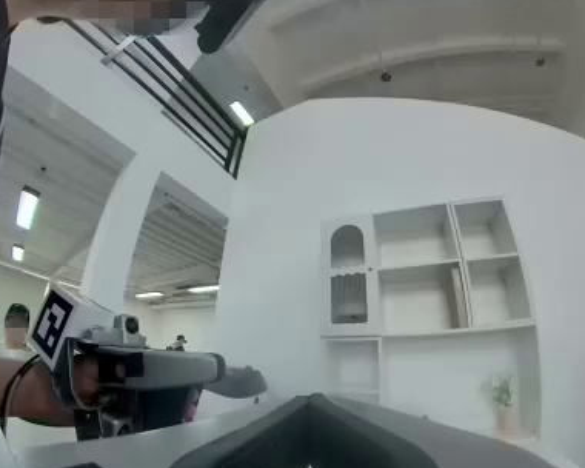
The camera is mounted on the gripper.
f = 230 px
Prompt: From the camera, how far is the spot at [367, 139]?
Response: 1.85 meters

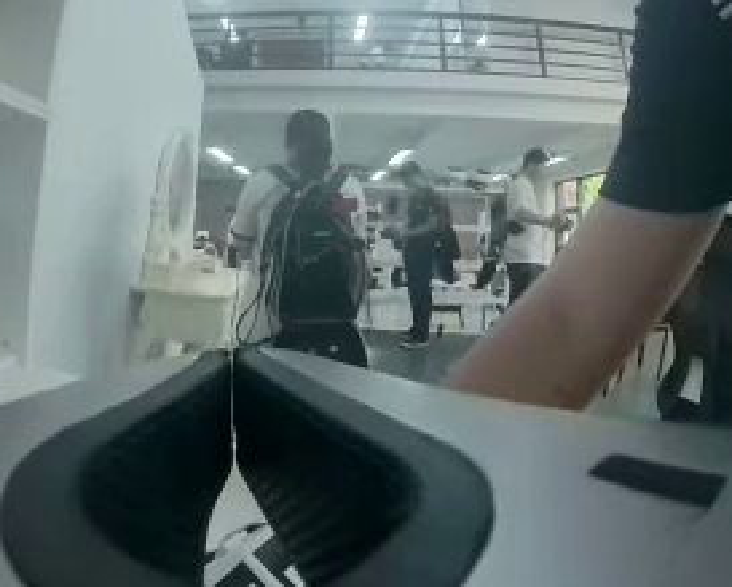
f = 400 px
Prompt: From the camera, how far is the spot at [548, 71]?
Response: 4.63 meters

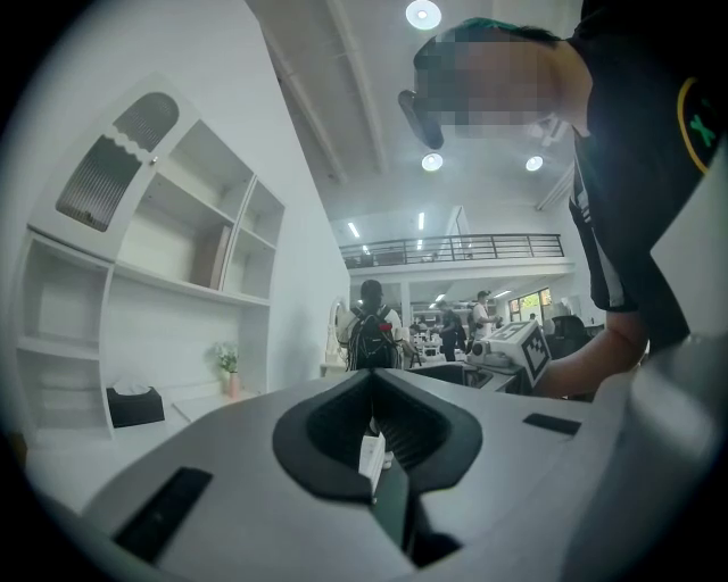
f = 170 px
Prompt: From the camera, how far is the spot at [414, 247]?
Response: 5.20 meters

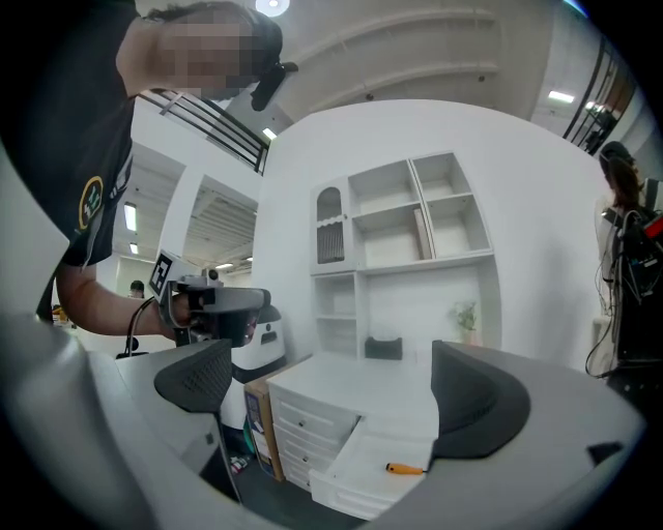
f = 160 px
Prompt: From the camera, how far is the spot at [258, 228]?
Response: 1.76 meters

